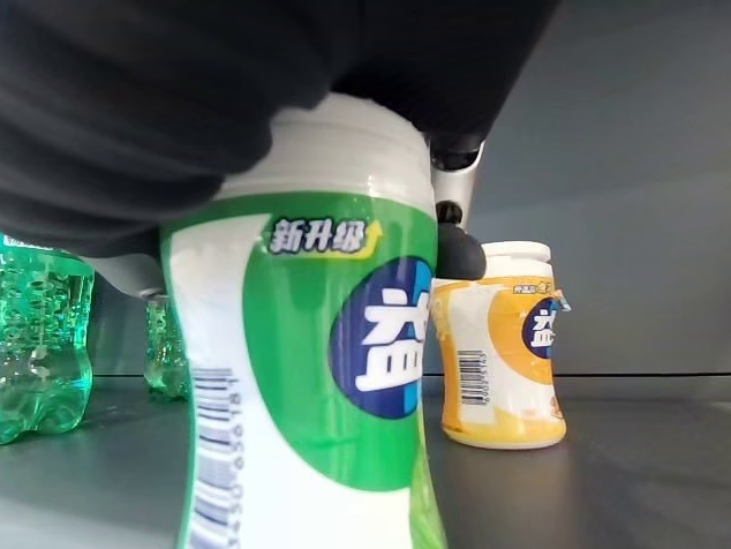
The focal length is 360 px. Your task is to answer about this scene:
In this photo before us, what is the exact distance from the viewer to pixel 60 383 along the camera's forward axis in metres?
0.191

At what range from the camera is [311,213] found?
63 millimetres

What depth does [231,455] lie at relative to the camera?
2.45 inches

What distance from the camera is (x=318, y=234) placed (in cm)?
6.3

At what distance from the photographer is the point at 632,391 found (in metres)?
0.254

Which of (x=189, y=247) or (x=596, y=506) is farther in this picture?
(x=596, y=506)

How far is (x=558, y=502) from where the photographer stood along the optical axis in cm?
10.1

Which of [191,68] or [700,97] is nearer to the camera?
[191,68]

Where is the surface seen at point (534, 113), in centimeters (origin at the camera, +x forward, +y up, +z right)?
(29.4, 12.3, 13.0)

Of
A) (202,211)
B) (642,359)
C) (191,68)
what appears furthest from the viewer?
(642,359)

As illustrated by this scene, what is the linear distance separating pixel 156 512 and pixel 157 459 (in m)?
0.052

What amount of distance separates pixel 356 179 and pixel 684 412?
25.0 centimetres

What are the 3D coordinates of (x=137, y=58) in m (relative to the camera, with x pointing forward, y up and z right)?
(0.041, 0.025, -0.026)

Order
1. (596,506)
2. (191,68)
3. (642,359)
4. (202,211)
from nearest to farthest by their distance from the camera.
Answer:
(191,68) < (202,211) < (596,506) < (642,359)

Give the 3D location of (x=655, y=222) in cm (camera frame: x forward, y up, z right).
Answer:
(26.3, 3.6, 19.9)

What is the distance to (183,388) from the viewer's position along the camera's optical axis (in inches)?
10.91

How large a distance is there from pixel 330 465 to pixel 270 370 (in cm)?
2.0

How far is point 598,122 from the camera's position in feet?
0.917

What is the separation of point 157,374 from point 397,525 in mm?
266

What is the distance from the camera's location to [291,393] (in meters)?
0.062

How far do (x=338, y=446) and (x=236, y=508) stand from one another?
0.068 ft

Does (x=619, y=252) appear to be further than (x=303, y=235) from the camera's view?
Yes

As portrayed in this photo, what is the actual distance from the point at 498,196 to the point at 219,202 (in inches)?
10.67
